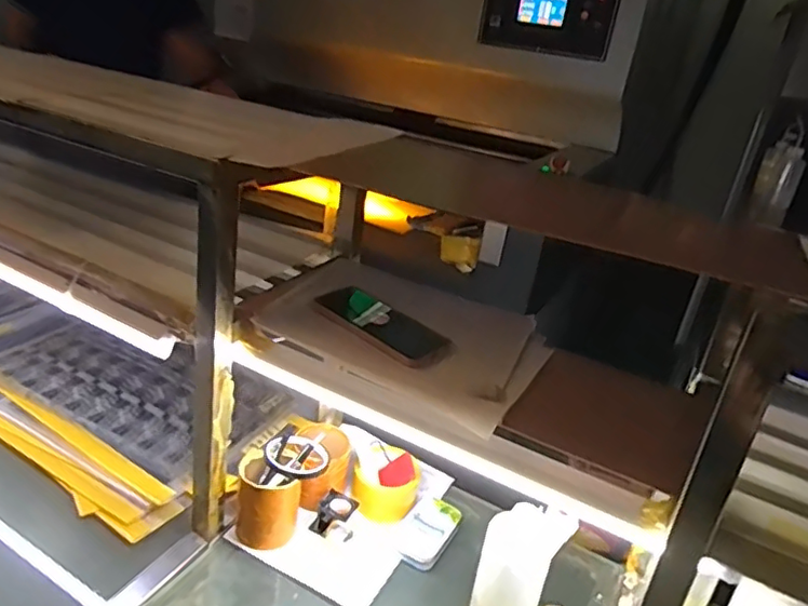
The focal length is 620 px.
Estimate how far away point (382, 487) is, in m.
0.848
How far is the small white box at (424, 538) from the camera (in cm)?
84.7
